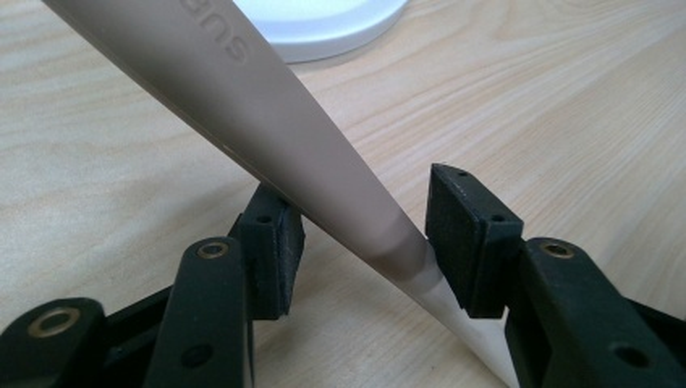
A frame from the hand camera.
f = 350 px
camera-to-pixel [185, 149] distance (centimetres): 12.1
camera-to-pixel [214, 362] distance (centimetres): 4.8
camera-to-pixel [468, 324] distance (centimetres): 10.2
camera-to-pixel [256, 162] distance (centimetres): 6.3
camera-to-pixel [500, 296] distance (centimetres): 7.9
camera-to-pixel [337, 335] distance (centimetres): 11.8
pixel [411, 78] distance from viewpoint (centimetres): 17.2
